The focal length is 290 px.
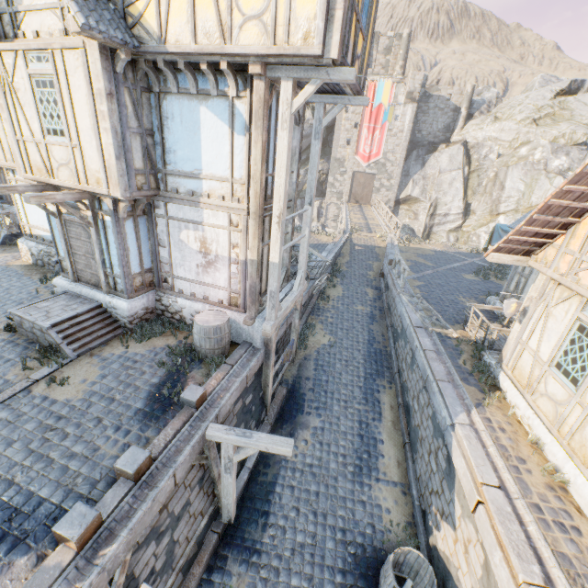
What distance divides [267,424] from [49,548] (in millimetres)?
6083

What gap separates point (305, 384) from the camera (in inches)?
447

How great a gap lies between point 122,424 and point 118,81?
7.26 metres

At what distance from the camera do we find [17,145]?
25.9ft

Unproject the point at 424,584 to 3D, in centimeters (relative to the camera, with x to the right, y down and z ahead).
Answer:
(285, 637, 645)

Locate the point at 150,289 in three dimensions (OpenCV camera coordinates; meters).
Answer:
(-4.56, -0.13, 9.32)

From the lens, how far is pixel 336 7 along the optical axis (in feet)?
16.4

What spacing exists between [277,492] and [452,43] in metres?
110

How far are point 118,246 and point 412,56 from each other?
87039mm

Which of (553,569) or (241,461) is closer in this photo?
(553,569)

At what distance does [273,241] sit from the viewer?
7.34 metres

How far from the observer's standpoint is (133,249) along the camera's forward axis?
8.45 meters

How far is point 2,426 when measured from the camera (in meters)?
5.77

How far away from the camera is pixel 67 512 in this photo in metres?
4.58

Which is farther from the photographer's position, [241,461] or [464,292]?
[464,292]

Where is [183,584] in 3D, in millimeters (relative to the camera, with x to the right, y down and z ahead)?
(-2299, 6039, 6105)

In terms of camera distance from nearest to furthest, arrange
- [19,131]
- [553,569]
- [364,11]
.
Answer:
1. [553,569]
2. [364,11]
3. [19,131]

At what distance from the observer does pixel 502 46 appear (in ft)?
261

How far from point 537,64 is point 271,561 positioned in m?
114

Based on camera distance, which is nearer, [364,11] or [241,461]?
[364,11]

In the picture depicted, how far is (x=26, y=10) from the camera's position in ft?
21.2

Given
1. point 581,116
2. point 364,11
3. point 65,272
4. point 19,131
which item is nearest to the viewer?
point 364,11

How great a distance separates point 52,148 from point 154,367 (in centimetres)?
612
